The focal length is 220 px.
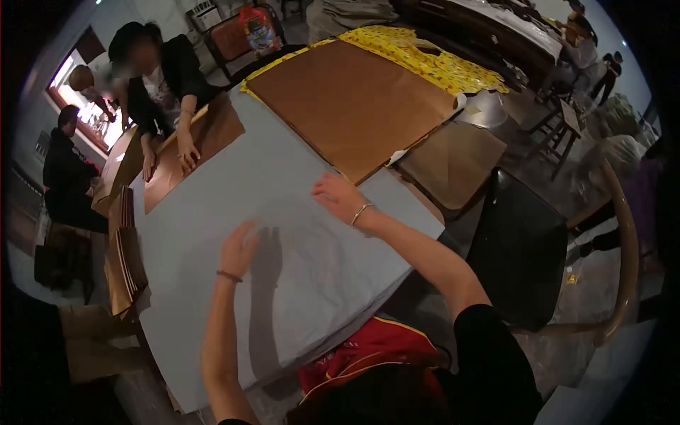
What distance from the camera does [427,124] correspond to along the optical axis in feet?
1.85

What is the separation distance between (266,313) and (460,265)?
0.40m

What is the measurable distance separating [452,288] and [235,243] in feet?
1.24

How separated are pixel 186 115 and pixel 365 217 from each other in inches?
27.28

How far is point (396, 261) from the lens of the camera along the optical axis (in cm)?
44.1

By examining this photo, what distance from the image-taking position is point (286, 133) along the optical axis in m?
0.59

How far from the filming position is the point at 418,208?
48.0cm

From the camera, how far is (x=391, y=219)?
36.9cm

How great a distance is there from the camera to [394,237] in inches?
13.89

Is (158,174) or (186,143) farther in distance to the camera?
(158,174)

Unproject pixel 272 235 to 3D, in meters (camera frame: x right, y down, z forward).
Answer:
(-0.154, 0.052, 0.486)

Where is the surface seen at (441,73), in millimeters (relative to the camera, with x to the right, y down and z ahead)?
(391, -537, 642)

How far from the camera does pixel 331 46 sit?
79.3 centimetres

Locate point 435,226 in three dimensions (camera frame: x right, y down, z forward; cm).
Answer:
(21.9, 3.1, 46.5)

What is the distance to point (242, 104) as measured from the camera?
0.69 meters

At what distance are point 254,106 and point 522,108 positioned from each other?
1094 mm

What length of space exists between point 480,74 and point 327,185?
2.938ft

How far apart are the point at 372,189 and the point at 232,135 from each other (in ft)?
1.63

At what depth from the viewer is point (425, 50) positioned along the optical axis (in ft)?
3.97
